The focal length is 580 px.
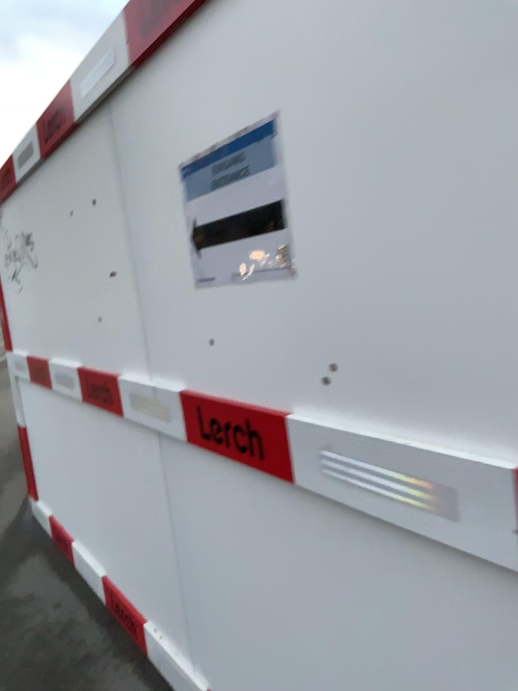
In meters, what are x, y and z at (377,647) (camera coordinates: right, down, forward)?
(0.22, 0.57, 1.06)

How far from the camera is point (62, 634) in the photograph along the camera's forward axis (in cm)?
248

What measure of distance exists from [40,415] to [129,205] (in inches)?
82.2

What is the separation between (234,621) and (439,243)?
49.5 inches

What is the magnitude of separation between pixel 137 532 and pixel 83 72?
5.34 feet

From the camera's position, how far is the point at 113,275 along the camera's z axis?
1.93 m

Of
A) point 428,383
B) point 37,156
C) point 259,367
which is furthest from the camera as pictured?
point 37,156

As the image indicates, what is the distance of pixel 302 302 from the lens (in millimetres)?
1076

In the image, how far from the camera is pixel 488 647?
85cm

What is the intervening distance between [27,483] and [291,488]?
3707mm

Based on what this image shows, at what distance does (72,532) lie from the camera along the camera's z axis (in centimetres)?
318

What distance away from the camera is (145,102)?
1.51 metres

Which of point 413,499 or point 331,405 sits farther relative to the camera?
point 331,405

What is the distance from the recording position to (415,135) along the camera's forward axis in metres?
0.80

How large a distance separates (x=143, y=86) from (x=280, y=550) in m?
1.21

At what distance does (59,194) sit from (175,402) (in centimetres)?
116

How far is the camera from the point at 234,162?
1.19 m

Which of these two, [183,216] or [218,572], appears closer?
[183,216]

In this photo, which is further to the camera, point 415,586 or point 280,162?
point 280,162

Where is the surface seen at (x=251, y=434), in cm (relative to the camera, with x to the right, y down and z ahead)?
(-2, 22, 131)

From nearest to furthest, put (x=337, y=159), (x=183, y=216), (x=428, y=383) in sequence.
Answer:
(x=428, y=383) → (x=337, y=159) → (x=183, y=216)

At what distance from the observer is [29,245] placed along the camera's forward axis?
9.69ft

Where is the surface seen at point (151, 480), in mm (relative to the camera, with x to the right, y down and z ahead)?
(-373, 498, 2016)
